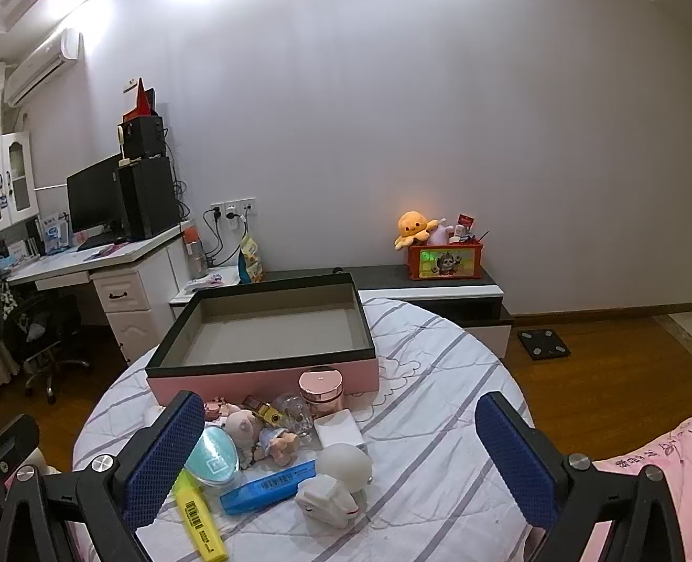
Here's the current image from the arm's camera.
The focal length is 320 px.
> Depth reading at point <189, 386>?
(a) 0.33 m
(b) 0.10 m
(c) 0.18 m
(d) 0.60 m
a
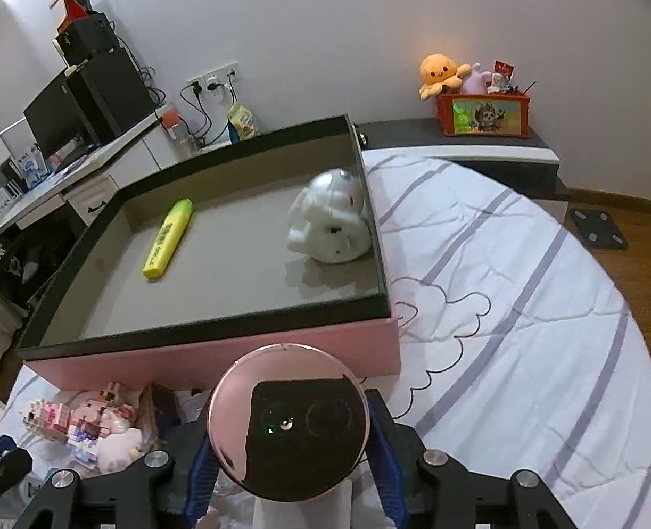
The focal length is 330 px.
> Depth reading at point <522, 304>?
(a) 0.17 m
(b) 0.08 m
a
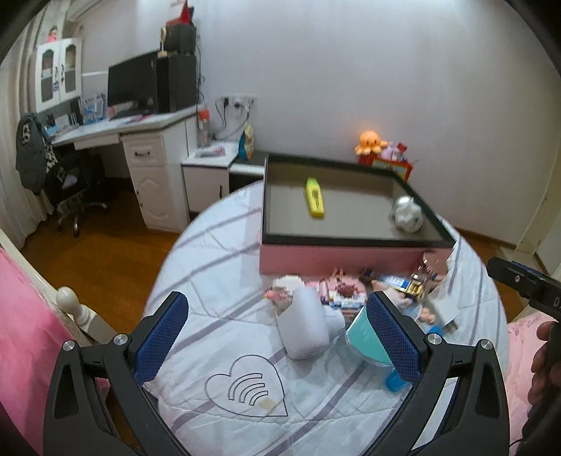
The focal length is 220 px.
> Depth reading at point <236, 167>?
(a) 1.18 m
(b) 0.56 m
a
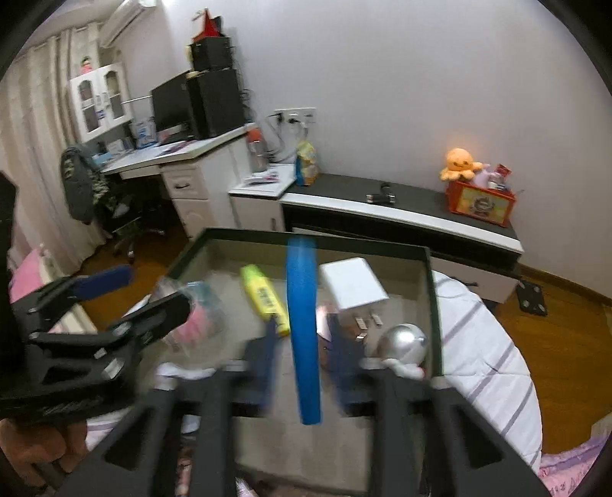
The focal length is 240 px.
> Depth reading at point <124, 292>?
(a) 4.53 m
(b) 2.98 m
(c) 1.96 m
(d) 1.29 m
d
